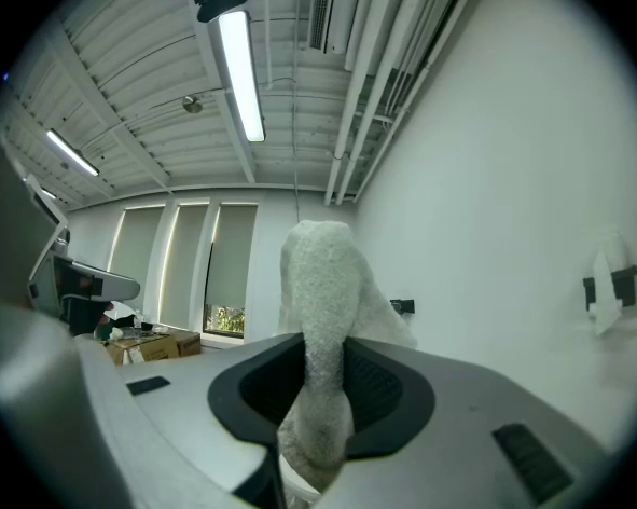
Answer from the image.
### Pick the nearer of point (317, 101) and point (218, 283). Reply in plain English.
Point (317, 101) is the nearer one.

### Measure how far point (326, 135) and point (267, 333) are from each other. Report lengths in feet. No need to be exact. Reply in plain English.
My estimate is 9 ft.

### Work out how far point (386, 278) is from the camera's viewpoint. Report lengths in feet. No need to be exact. Reply in plain English.
The camera is 5 ft from point (386, 278).

### Quick one: depth of point (267, 333) (feet)? No need to be exact. Reply in plain English.
Close to 7 ft.

